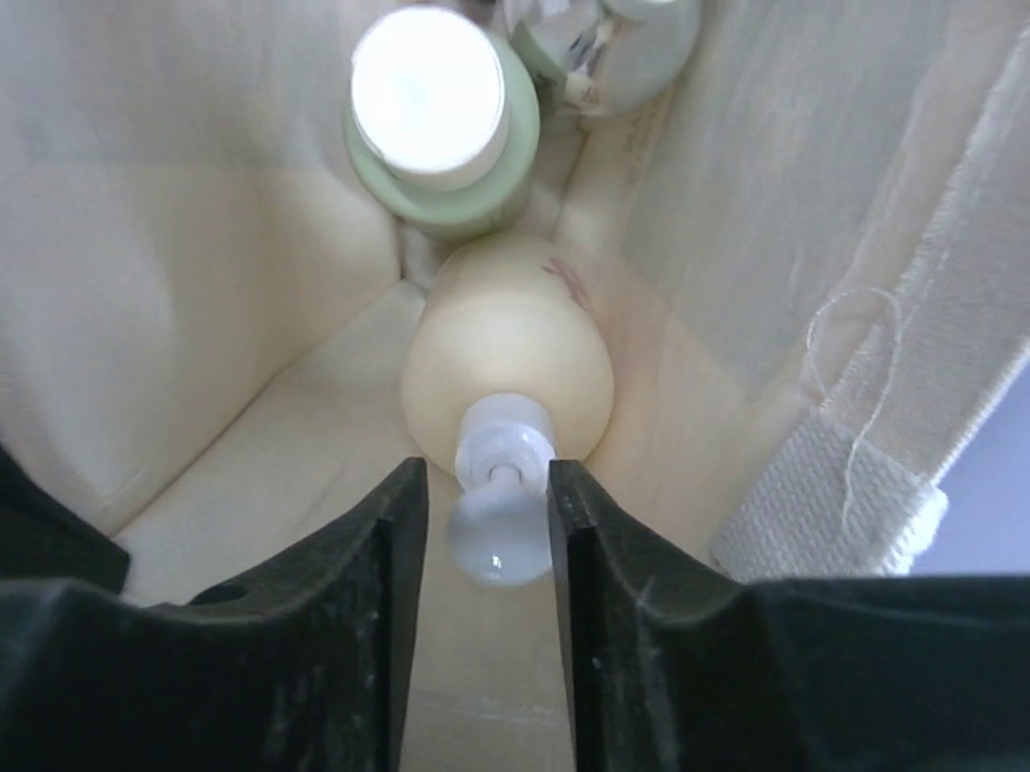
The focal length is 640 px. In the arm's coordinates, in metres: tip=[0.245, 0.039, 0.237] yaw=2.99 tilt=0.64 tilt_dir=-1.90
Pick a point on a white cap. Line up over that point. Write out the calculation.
White cap: at (427, 79)
Spot straight below the gripper: (482, 444)
Error right in the picture ≈ -0.010 m
Error up in the picture ≈ 0.098 m
Picture right, in the arm's axes = (cos(yaw), sin(yaw)) = (cos(2.99), sin(2.99)) = (-0.989, 0.151)
Picture up, in the arm's axes = (-sin(yaw), cos(yaw)) = (-0.151, -0.989)
Move = error right × picture right + error up × picture up = -0.010 × (-0.989, 0.151) + 0.098 × (-0.151, -0.989) = (-0.005, -0.098) m
New position = tip + move = (0.245, 0.039) + (-0.005, -0.098) = (0.240, -0.059) m
Distance to move = √((-0.005)² + (-0.098)²) = 0.098 m
Lined up before moving (within 0.02 m)? 0.098 ≥ 0.02, so no
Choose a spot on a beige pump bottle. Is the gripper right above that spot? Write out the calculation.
Beige pump bottle: at (506, 381)
Spot straight below the gripper: (482, 444)
Error right in the picture ≈ 0.012 m
Error up in the picture ≈ 0.005 m
Picture right, in the arm's axes = (cos(yaw), sin(yaw)) = (cos(2.99), sin(2.99)) = (-0.989, 0.151)
Picture up, in the arm's axes = (-sin(yaw), cos(yaw)) = (-0.151, -0.989)
Move = error right × picture right + error up × picture up = 0.012 × (-0.989, 0.151) + 0.005 × (-0.151, -0.989) = (-0.013, -0.003) m
New position = tip + move = (0.245, 0.039) + (-0.013, -0.003) = (0.232, 0.036) m
Distance to move = √((-0.013)² + (-0.003)²) = 0.013 m
Lined up (within 0.02 m)? 0.013 < 0.02, so yes
